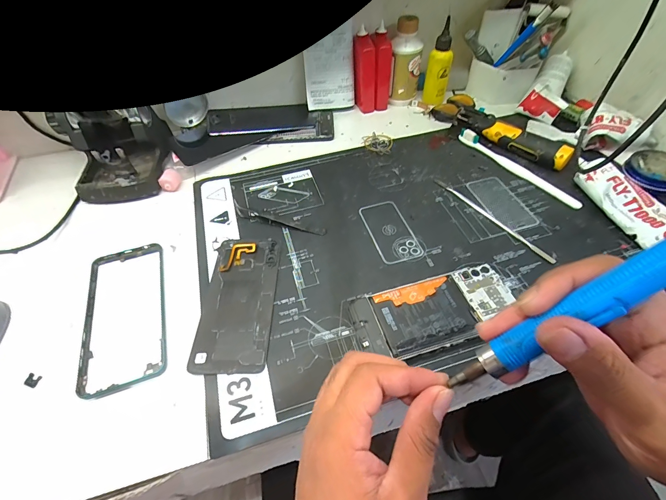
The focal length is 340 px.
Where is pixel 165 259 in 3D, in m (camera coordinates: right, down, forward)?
(-0.188, 0.011, 0.381)

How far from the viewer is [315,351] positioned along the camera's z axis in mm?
305

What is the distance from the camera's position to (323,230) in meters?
0.395

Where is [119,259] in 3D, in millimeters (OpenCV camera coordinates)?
(-241, 10, 384)

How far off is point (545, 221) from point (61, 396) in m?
0.513

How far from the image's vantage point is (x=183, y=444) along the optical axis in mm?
265

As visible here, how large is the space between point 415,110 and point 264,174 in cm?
27.8

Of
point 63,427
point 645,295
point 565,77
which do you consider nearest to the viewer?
point 645,295

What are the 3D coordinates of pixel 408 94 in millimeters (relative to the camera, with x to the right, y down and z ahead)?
(125, -255, 560)

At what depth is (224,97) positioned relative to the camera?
1.750ft

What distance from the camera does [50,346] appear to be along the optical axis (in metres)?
0.321

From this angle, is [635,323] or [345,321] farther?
[345,321]

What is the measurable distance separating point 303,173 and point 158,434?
0.333m

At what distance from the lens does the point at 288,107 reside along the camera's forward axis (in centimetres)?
55.5

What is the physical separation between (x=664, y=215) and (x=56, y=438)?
612 millimetres

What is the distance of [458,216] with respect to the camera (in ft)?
1.329

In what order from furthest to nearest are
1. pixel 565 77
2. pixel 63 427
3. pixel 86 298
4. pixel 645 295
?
pixel 565 77, pixel 86 298, pixel 63 427, pixel 645 295

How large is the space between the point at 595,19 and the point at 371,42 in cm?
31.6

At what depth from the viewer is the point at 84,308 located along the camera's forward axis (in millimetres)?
345

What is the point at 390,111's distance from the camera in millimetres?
563

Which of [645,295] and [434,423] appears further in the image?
[434,423]

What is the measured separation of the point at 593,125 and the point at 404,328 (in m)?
0.385

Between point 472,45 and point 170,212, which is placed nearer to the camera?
point 170,212
